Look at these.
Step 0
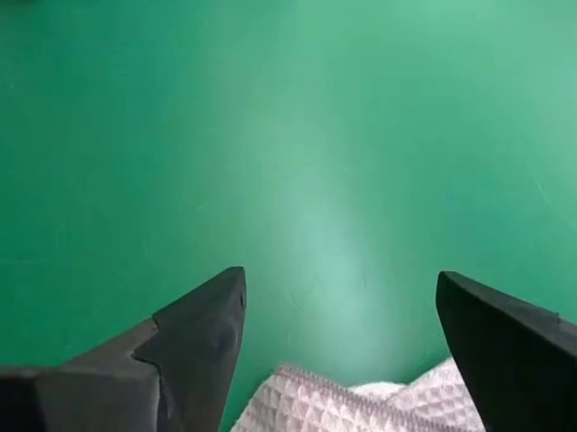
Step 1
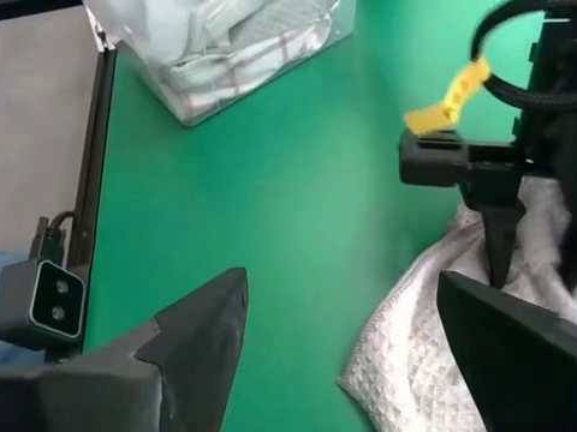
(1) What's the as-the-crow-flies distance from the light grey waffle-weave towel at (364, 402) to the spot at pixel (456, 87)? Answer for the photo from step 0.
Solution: Around 26.3cm
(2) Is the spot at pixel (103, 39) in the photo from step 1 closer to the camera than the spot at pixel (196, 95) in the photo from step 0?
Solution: No
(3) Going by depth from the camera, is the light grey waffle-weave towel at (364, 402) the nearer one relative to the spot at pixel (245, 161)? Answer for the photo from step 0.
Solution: Yes
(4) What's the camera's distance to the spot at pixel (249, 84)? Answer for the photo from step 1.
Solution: Around 37.9cm
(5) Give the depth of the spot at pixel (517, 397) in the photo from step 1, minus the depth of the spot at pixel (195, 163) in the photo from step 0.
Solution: -19.7cm
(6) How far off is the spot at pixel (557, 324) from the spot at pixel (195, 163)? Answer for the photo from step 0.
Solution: Around 23.4cm
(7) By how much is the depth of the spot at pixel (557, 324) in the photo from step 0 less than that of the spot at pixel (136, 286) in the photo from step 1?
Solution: 21.8cm
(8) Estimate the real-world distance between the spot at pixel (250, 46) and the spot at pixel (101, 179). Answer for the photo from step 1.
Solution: Around 18.0cm
